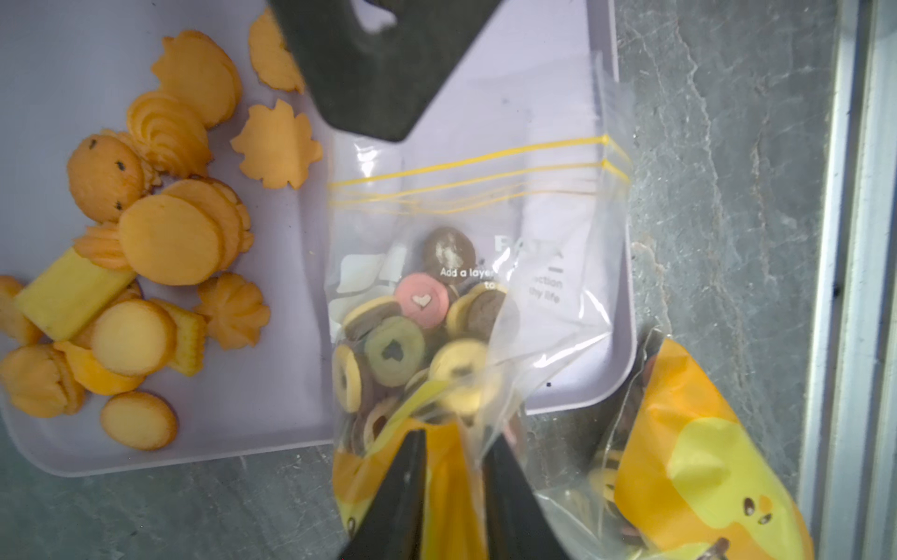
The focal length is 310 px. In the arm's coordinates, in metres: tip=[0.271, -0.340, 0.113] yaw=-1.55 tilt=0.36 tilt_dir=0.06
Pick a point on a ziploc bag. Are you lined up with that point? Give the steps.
Ziploc bag: at (437, 316)
Spot straight below the gripper: (453, 448)
Error right in the image ≈ -0.009 m
Error up in the image ≈ 0.023 m
Image right, in the arm's axes = (cos(yaw), sin(yaw)) = (cos(-1.55), sin(-1.55)) = (0.021, -1.000)
Image up, in the arm's axes = (-sin(yaw), cos(yaw)) = (1.000, 0.021)
Move = error right × image right + error up × image up = -0.009 × (0.021, -1.000) + 0.023 × (1.000, 0.021) = (0.023, 0.009) m
New position = tip + move = (0.271, -0.340) + (0.023, 0.009) = (0.294, -0.331) m
Distance to move = √(0.023² + 0.009²) = 0.025 m
Lined up (within 0.02 m)? 0.025 ≥ 0.02, so no
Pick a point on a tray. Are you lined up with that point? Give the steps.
Tray: at (263, 409)
Spot straight below the gripper: (453, 448)
Error right in the image ≈ -0.123 m
Error up in the image ≈ -0.041 m (measured in the arm's xy plane; from this camera angle, the point appears above the landing spot)
Image right, in the arm's axes = (cos(yaw), sin(yaw)) = (cos(-1.55), sin(-1.55)) = (0.021, -1.000)
Image up, in the arm's axes = (-sin(yaw), cos(yaw)) = (1.000, 0.021)
Move = error right × image right + error up × image up = -0.123 × (0.021, -1.000) + (-0.041) × (1.000, 0.021) = (-0.044, 0.122) m
New position = tip + move = (0.271, -0.340) + (-0.044, 0.122) = (0.227, -0.218) m
Distance to move = √((-0.044)² + 0.122²) = 0.130 m
Lined up (within 0.02 m)? 0.130 ≥ 0.02, so no
